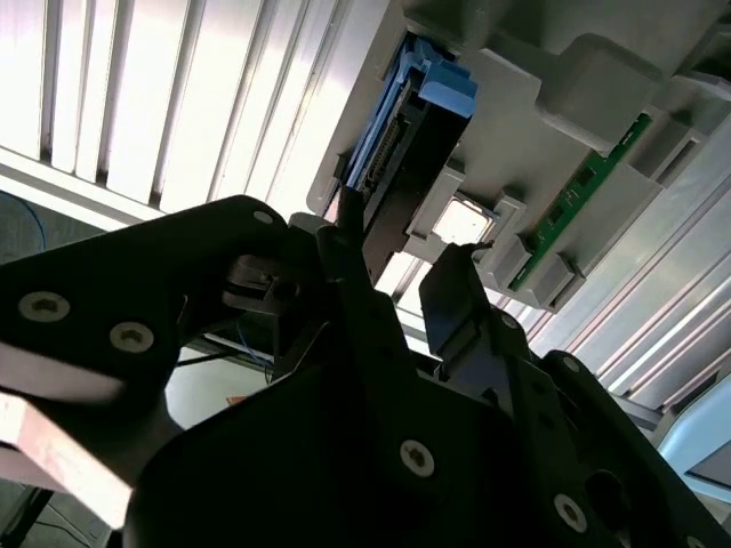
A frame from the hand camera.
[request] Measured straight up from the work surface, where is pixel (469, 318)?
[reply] Around 199 millimeters.
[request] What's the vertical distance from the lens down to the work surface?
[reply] Around 297 millimeters.
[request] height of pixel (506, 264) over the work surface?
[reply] Around 18 millimeters.
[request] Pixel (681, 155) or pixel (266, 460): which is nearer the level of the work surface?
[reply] Pixel (681, 155).
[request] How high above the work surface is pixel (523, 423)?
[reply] Around 243 millimeters.
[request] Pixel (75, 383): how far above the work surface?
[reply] Around 257 millimeters.
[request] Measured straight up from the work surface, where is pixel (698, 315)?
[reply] Around 0 millimeters.
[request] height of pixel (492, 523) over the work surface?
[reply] Around 262 millimeters.
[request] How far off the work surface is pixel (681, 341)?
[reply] Around 0 millimeters.
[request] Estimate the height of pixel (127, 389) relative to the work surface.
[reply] Around 256 millimeters.
